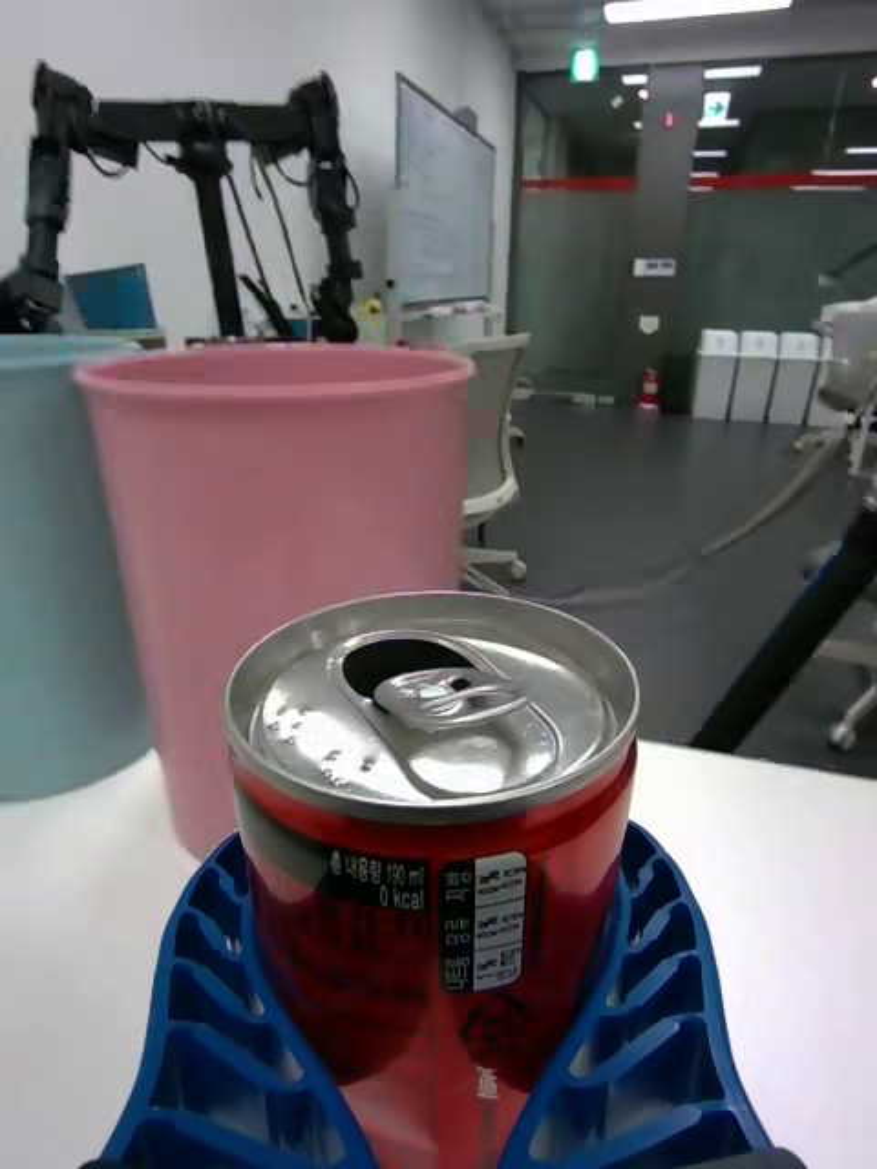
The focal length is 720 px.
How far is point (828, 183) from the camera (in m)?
5.49
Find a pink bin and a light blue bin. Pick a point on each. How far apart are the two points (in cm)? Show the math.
Pink bin: pixel (227, 501), depth: about 25.0 cm
Light blue bin: pixel (72, 691), depth: about 36.7 cm
Offset across the image: about 14.2 cm
Depth offset = 36.7 - 25.0 = 11.7 cm
Straight-line distance = sqrt(offset across the image^2 + depth offset^2) = sqrt(14.2^2 + 11.7^2) = 18.4 cm
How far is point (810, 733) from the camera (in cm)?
191.8
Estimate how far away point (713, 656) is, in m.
2.37
